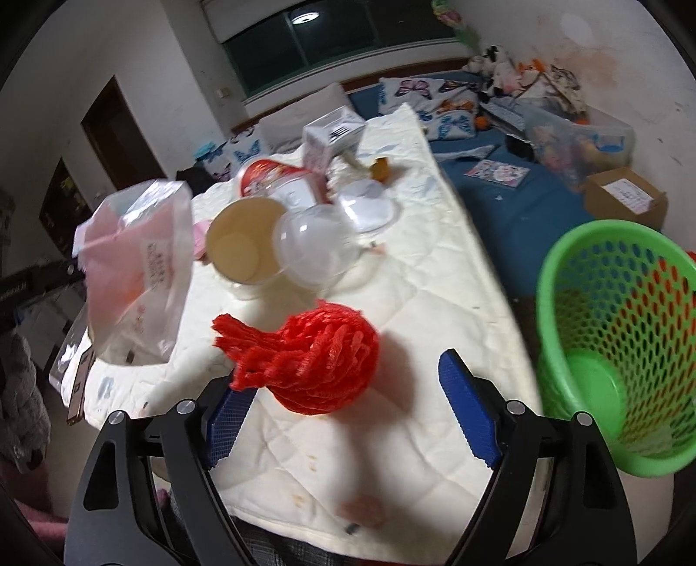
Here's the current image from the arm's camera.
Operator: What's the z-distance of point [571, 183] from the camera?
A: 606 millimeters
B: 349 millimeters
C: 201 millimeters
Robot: A
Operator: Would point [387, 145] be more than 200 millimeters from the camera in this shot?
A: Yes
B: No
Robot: A
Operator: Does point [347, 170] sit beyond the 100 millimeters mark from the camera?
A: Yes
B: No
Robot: A
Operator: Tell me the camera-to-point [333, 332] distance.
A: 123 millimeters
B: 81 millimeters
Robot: A
